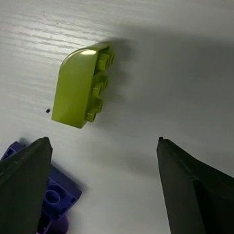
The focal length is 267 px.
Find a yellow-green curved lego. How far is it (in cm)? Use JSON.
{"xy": [82, 86], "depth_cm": 14.7}
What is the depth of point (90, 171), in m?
0.200
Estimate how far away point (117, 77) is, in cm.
17.2
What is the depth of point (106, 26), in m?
0.163
